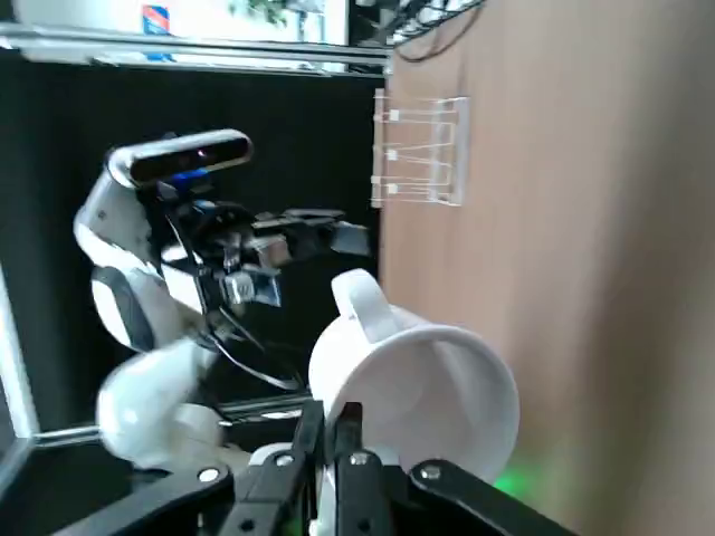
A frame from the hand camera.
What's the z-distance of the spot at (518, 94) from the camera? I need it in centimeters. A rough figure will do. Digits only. 74
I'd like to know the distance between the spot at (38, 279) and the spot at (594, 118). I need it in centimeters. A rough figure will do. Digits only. 141
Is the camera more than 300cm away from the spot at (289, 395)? No
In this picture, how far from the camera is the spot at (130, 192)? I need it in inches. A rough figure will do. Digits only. 16
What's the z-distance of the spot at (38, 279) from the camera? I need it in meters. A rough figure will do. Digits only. 1.22
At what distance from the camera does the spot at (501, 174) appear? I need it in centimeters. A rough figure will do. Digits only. 80
